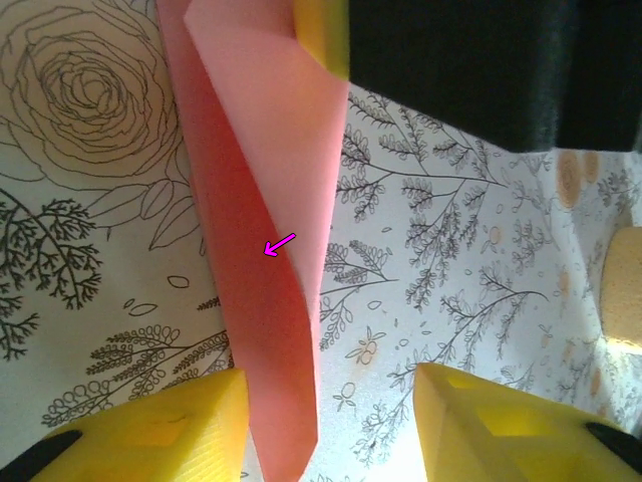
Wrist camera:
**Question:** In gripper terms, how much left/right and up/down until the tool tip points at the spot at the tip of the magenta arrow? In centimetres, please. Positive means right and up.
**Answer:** -1.7, 2.4

